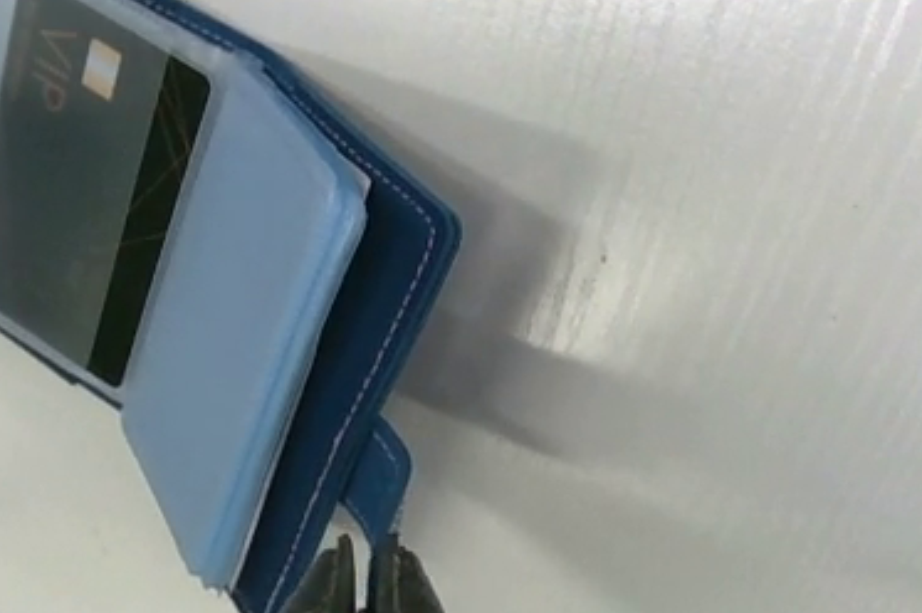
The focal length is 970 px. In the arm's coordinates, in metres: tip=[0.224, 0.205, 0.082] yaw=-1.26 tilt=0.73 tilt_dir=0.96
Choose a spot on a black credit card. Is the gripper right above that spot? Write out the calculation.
Black credit card: pixel (97, 109)
Going straight down, the gripper lands at: (532, 447)
Offset right in the image ~ -0.102 m
Offset up in the image ~ 0.069 m
Image right, in the arm's axes = (cos(yaw), sin(yaw)) = (cos(-1.26), sin(-1.26)) = (0.306, -0.952)
Image up, in the arm's axes = (-sin(yaw), cos(yaw)) = (0.952, 0.306)
Move = offset right * image right + offset up * image up = -0.102 * (0.306, -0.952) + 0.069 * (0.952, 0.306) = (0.034, 0.118) m
Goal = tip + move = (0.224, 0.205) + (0.034, 0.118) = (0.258, 0.323) m
Distance to move = sqrt(0.034**2 + 0.118**2) = 0.123 m
Lined up (within 0.02 m)? 0.123 >= 0.02, so no
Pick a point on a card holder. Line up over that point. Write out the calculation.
Card holder: pixel (339, 460)
Going straight down, the gripper lands at: (532, 447)
Offset right in the image ~ -0.024 m
Offset up in the image ~ 0.004 m
Image right, in the arm's axes = (cos(yaw), sin(yaw)) = (cos(-1.26), sin(-1.26)) = (0.306, -0.952)
Image up, in the arm's axes = (-sin(yaw), cos(yaw)) = (0.952, 0.306)
Move = offset right * image right + offset up * image up = -0.024 * (0.306, -0.952) + 0.004 * (0.952, 0.306) = (-0.004, 0.024) m
Goal = tip + move = (0.224, 0.205) + (-0.004, 0.024) = (0.220, 0.229) m
Distance to move = sqrt((-0.004)**2 + 0.024**2) = 0.024 m
Lined up already (within 0.02 m)? 0.024 >= 0.02, so no
